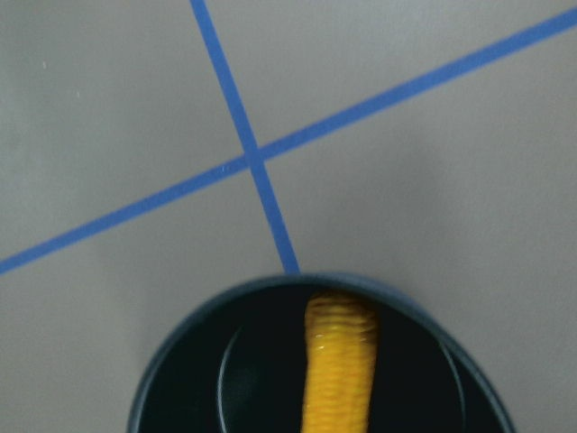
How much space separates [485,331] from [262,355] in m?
0.134

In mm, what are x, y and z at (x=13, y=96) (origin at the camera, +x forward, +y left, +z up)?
(325, 217, 93)

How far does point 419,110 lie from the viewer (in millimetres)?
254

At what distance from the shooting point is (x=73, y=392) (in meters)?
0.302

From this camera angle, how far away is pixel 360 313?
23.6 centimetres

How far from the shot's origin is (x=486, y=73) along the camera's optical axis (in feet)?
0.806

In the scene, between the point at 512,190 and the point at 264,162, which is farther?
the point at 264,162

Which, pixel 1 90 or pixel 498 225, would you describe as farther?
pixel 1 90

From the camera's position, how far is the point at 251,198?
0.277m

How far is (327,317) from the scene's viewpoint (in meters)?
0.238

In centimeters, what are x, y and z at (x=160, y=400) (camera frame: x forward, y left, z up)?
(21.4, 6.6, -9.5)

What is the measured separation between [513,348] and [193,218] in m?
0.213

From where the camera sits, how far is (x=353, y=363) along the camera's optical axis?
0.235 m

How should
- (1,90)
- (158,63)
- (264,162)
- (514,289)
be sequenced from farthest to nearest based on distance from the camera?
(1,90) → (158,63) → (264,162) → (514,289)

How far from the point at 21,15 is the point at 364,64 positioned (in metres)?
0.274

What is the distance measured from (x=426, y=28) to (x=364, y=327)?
0.184 meters

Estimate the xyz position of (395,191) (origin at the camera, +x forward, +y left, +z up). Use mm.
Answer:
(255, -65, 14)

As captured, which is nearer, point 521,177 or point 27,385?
point 521,177

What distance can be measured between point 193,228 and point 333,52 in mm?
149

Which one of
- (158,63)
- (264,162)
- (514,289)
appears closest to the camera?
(514,289)

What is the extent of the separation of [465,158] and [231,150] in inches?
5.84

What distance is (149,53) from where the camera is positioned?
29.9 cm

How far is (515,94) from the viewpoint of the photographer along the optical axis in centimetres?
24.2
